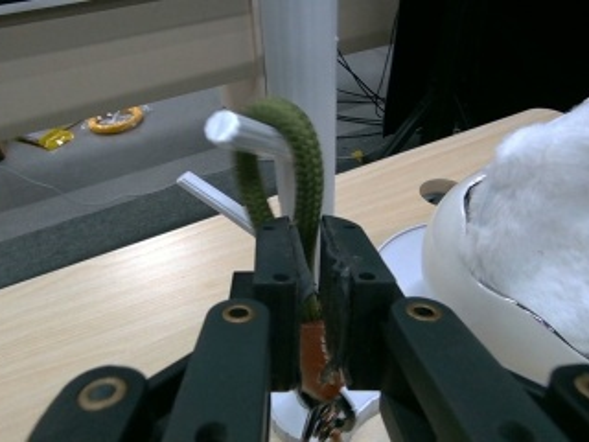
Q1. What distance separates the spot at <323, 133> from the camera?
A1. 0.1m.

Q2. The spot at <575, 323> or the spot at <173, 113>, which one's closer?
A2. The spot at <575, 323>.

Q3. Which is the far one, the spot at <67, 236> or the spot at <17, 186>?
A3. The spot at <17, 186>.

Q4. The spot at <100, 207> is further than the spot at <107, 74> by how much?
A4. 0.2m.

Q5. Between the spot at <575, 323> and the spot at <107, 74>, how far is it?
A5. 1.4m.

